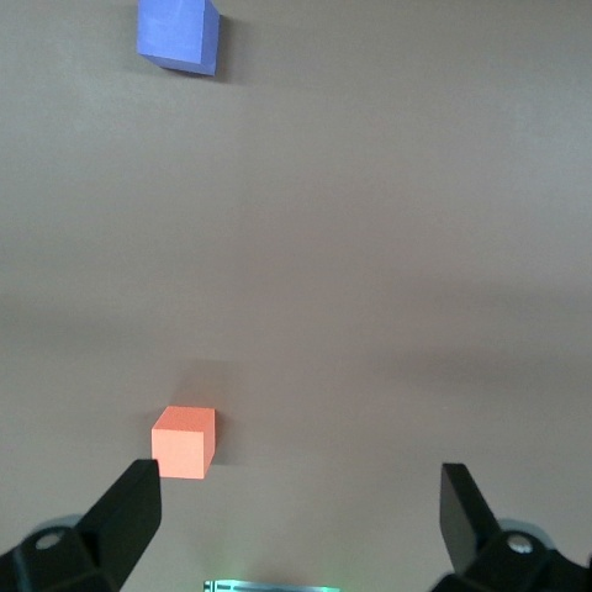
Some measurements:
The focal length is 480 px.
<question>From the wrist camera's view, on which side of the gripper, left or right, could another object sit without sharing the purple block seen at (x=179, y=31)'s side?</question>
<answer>right</answer>
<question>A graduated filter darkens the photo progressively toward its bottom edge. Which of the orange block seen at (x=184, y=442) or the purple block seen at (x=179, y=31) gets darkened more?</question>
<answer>the orange block</answer>
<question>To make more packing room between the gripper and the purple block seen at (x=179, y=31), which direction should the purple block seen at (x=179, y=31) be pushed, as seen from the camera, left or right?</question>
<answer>left</answer>
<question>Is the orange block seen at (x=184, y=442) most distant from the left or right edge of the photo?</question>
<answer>right</answer>
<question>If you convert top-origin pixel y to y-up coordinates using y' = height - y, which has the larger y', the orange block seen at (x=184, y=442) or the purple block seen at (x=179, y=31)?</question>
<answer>the purple block</answer>
